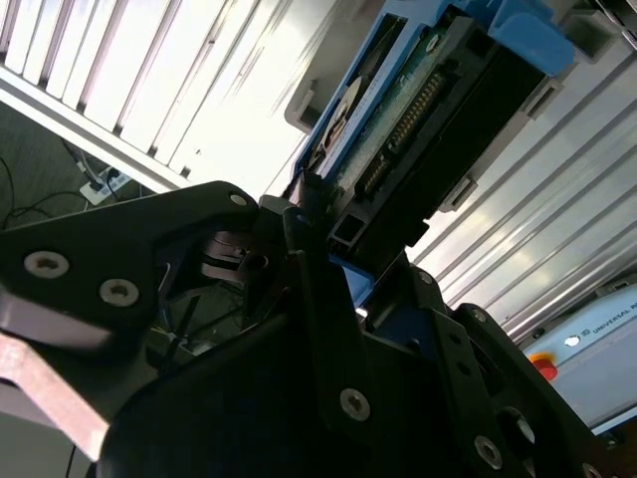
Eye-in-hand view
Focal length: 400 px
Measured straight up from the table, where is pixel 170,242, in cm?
32.4
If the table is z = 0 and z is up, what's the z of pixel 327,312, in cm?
33.4
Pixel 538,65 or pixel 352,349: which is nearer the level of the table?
pixel 538,65
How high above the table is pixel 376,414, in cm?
35.6
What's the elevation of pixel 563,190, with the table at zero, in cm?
0.0
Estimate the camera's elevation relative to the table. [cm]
39.8
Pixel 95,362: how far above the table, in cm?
35.4
